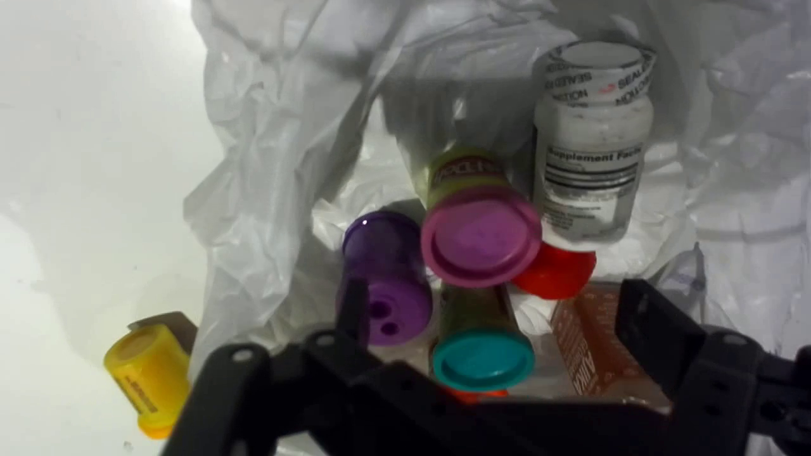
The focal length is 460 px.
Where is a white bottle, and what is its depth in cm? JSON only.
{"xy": [595, 108], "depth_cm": 17.4}
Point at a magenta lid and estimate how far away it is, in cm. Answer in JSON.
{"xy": [479, 239], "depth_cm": 19.6}
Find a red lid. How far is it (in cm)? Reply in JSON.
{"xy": [555, 276], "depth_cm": 22.8}
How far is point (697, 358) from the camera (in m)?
0.102
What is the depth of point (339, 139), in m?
0.214
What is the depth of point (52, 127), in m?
0.212
